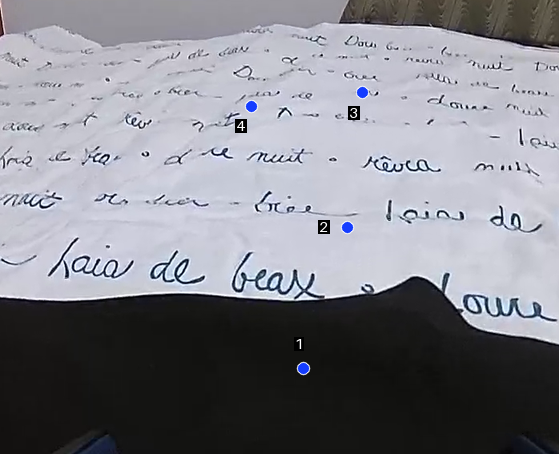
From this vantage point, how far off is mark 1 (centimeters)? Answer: 14.7 centimeters
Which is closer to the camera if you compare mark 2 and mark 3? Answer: mark 2
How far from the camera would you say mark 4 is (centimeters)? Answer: 43.0 centimeters
